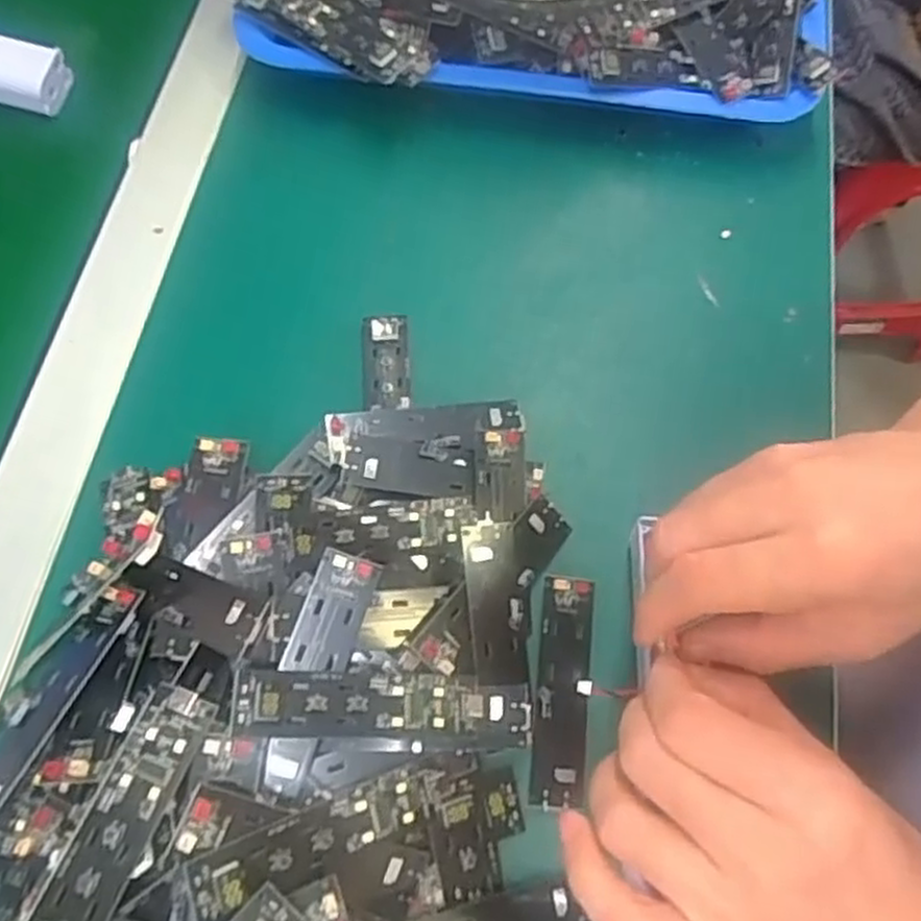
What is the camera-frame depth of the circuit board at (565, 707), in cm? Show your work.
Edges: (569, 577), (555, 810)
Real span across the view ≈ 9.8 cm
Span in pixels = √((569 - 555)² + (810 - 577)²) = 233 px
Focal length ≈ 810 px
Depth = focal length × real span / span in pixels = 810 × 9.8 / 233 = 34.1 cm
